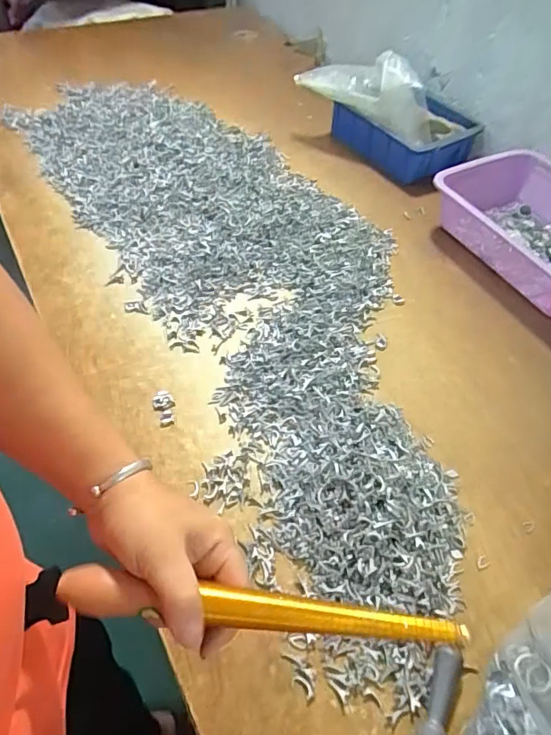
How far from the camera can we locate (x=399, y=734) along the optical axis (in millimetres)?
392

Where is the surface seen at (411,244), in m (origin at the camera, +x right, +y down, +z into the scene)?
(0.217, -0.197, 0.783)

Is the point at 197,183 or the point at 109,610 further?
the point at 197,183

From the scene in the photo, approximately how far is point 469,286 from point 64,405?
2.023 ft

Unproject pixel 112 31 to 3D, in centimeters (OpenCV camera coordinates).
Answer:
(-52.0, -107.4, 157.7)

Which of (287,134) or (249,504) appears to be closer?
(249,504)

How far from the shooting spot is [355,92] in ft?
2.815

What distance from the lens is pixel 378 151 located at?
87.3 centimetres

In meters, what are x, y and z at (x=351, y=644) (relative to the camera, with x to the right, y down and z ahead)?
(0.067, 0.241, 0.424)

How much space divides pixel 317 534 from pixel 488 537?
17.6cm

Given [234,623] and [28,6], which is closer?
[234,623]

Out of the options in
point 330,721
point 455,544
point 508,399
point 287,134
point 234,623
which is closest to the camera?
point 234,623

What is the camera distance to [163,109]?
1.043m

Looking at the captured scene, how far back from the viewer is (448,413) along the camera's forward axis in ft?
1.908

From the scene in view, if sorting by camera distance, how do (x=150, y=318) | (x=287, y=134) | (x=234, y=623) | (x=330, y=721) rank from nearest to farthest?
1. (x=234, y=623)
2. (x=330, y=721)
3. (x=150, y=318)
4. (x=287, y=134)

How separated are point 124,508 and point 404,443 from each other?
1.108ft

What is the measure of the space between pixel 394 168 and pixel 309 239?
0.822ft

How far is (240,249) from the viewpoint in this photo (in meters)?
0.735

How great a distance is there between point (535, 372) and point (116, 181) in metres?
0.731

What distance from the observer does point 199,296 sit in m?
0.682

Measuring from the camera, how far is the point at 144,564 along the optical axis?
0.271m

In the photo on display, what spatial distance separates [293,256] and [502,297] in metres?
0.311

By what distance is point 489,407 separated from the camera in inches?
23.02
